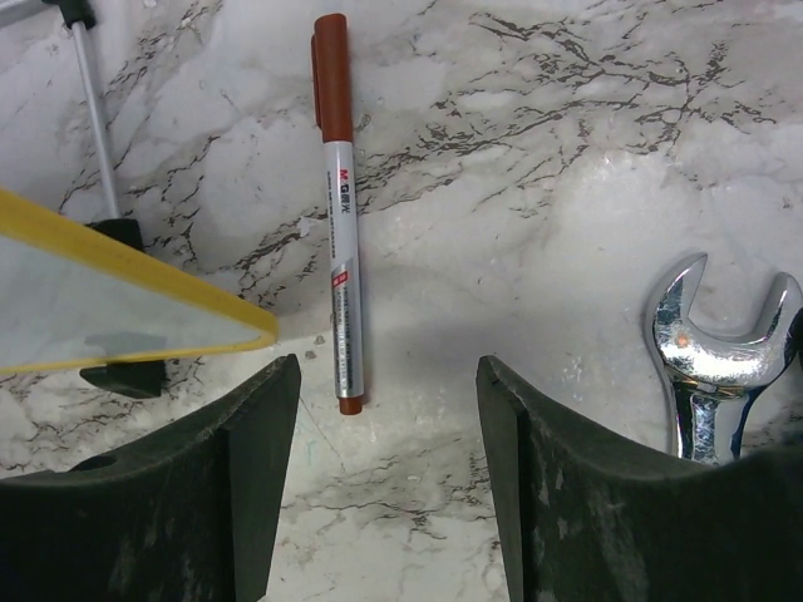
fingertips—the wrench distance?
4.1 in.
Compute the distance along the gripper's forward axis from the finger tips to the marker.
3.8 in.
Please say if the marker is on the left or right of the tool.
Left.
